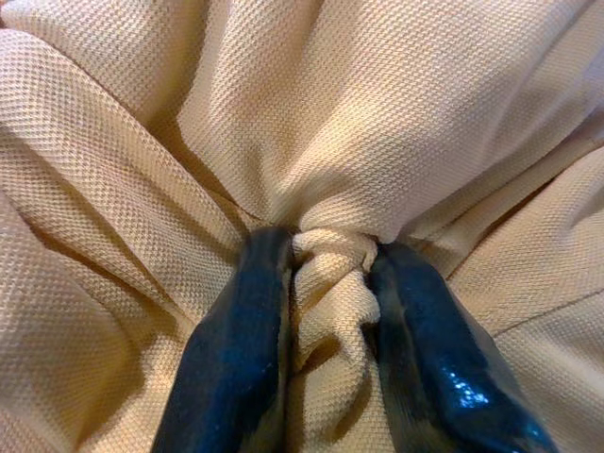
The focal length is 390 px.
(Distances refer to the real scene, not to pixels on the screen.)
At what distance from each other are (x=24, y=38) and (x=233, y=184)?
46 millimetres

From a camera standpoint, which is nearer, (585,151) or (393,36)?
(393,36)

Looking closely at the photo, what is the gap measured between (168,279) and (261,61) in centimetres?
4.9

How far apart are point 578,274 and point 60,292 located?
10.7 cm

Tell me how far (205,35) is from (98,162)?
0.106 ft

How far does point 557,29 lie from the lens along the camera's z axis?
6.9cm

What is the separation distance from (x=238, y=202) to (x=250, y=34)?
36 mm

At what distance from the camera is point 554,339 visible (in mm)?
82

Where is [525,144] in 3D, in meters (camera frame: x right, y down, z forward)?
(0.049, -0.019, 0.086)

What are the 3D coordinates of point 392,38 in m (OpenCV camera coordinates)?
(0.015, -0.034, 0.069)

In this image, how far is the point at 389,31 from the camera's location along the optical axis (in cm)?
6.9

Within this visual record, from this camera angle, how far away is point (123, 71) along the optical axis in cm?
7.2

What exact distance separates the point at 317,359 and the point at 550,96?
0.234 ft

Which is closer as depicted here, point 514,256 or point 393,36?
point 393,36

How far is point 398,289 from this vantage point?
0.070 metres

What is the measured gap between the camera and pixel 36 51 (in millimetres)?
70

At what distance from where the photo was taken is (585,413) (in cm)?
8.1

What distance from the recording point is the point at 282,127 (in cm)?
8.0

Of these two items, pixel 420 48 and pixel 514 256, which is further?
pixel 514 256

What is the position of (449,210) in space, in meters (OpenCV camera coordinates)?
(0.036, -0.004, 0.096)

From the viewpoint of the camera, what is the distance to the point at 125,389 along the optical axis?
0.264 feet
